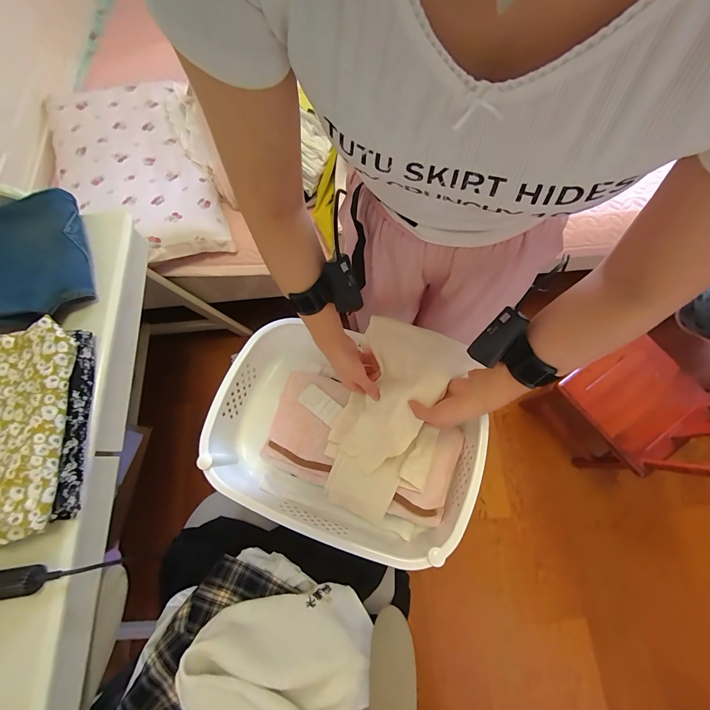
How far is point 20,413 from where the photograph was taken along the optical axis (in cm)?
46.9

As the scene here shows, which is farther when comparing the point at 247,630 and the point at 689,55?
the point at 247,630

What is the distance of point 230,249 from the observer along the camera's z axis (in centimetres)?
90.4

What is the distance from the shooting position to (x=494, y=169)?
21.8cm

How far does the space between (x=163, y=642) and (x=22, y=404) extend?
45.5cm

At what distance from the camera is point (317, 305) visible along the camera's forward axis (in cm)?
41.8

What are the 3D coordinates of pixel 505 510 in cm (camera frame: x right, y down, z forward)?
(49.7, 51.1, 106.6)

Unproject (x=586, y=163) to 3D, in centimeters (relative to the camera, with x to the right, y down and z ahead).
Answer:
(14.1, -11.7, 19.8)

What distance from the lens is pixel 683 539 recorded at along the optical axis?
110.6cm

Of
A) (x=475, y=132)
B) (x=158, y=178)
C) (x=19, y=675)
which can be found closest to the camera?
(x=475, y=132)

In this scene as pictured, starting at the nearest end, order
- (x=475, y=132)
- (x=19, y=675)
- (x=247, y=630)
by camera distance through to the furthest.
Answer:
(x=475, y=132) → (x=19, y=675) → (x=247, y=630)

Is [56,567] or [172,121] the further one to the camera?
[172,121]

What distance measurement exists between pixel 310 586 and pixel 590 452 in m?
0.959

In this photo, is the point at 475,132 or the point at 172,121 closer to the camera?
the point at 475,132

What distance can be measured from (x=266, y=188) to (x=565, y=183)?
24.7 cm

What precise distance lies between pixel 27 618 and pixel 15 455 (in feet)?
0.742

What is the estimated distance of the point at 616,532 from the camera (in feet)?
3.469

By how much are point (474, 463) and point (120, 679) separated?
794mm

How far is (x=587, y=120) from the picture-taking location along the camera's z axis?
17.9 centimetres

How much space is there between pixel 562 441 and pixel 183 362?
1375mm

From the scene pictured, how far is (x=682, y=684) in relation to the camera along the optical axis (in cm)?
92.5

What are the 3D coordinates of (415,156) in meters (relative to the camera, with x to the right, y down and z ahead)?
(0.042, -0.139, 0.226)

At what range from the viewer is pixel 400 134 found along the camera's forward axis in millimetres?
213
